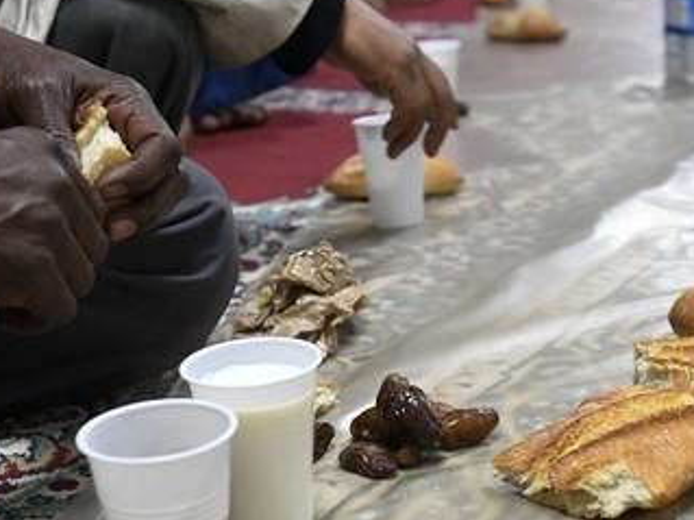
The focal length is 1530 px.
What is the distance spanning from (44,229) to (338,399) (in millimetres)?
441

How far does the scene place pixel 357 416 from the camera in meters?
1.22

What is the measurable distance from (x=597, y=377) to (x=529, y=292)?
9.7 inches

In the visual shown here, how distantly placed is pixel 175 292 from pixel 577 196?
0.72m

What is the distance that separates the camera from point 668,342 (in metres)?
1.25

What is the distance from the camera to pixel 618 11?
135 inches

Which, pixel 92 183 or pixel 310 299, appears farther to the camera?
pixel 310 299

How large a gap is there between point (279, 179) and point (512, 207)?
0.41 m

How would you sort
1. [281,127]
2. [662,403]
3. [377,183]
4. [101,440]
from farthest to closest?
[281,127] > [377,183] > [662,403] > [101,440]

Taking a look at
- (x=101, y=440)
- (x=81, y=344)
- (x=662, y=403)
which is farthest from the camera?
(x=81, y=344)

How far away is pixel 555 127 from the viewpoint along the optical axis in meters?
2.32

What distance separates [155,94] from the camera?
1.50 meters

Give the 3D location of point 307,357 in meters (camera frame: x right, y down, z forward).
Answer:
(-0.03, 0.07, 1.02)

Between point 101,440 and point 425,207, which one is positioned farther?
point 425,207

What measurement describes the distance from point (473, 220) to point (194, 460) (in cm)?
101

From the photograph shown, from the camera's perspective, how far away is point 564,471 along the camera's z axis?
3.46ft

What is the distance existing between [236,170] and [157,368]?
0.85 meters

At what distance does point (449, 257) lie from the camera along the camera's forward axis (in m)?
1.70

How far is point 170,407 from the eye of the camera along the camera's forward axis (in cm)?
93

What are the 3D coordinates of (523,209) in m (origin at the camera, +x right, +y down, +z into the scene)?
(0.22, -0.06, 1.87)

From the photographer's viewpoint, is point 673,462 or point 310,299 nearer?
point 673,462

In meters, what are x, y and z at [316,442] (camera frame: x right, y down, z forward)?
(-0.02, 0.14, 1.18)

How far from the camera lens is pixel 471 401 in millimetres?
1297
